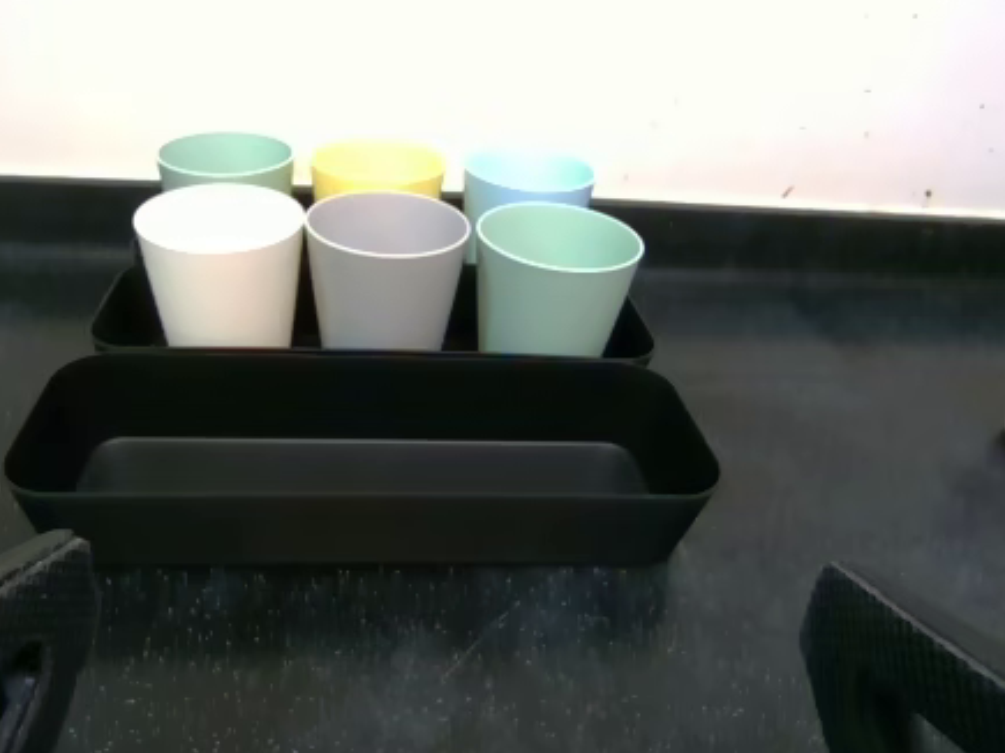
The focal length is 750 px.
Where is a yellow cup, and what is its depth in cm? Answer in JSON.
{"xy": [359, 165], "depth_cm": 43.9}
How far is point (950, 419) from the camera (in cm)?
40.6
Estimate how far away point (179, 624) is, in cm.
26.2
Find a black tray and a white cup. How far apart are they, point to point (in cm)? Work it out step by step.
Black tray: pixel (209, 456), depth: about 33.3 cm
White cup: pixel (220, 232), depth: about 36.4 cm
Offset across the image: about 10.5 cm
Depth offset = 36.4 - 33.3 = 3.1 cm
Straight-line distance = sqrt(offset across the image^2 + depth offset^2) = sqrt(10.5^2 + 3.1^2) = 10.9 cm
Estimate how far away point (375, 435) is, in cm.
34.8
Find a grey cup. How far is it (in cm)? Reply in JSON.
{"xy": [389, 236], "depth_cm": 38.0}
